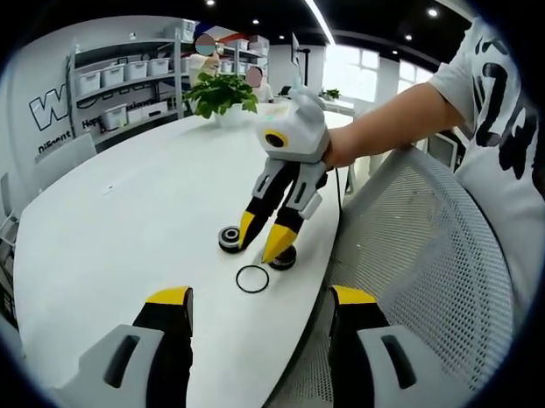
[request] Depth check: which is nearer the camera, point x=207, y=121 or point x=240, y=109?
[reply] point x=240, y=109
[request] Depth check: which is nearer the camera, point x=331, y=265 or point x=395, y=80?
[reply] point x=331, y=265
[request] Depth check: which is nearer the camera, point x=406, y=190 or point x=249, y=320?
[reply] point x=249, y=320
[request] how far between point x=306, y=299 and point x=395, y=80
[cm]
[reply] 542.7
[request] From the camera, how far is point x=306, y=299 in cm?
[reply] 21.1
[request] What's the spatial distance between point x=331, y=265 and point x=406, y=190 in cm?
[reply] 16.8
